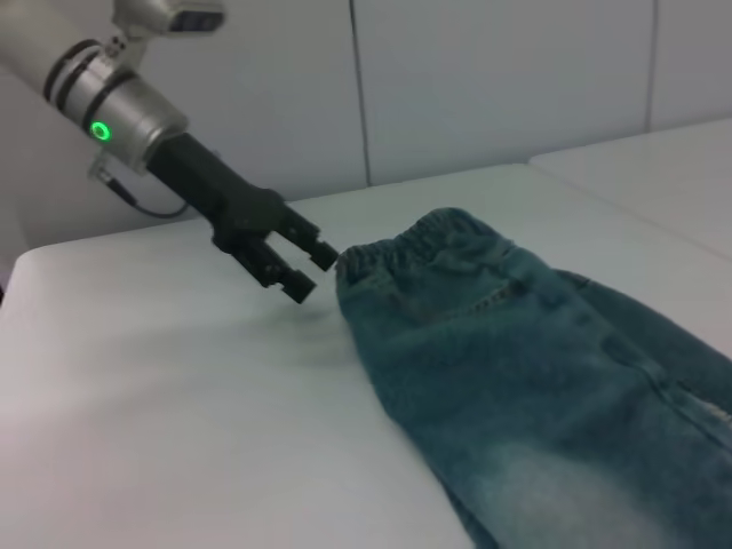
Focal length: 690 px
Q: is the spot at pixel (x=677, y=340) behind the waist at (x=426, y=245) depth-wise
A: No.
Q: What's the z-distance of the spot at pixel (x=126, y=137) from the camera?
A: 45.1 centimetres.
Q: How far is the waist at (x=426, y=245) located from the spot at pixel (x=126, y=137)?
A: 23.4 centimetres.
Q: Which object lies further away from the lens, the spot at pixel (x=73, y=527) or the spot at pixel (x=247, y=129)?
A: The spot at pixel (x=247, y=129).
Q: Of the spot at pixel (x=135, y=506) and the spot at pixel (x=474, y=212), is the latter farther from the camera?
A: Yes.
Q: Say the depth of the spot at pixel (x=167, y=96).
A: 71.4 centimetres.
